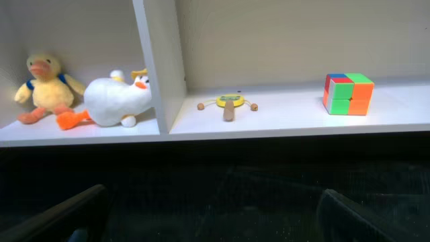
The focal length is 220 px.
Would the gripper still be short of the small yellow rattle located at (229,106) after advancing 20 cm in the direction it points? yep
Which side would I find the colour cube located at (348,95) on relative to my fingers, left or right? right
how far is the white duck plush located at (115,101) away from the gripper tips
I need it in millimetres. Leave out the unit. 284
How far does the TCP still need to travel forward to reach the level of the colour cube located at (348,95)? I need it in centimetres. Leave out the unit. 22.4
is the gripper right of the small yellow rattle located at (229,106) nope
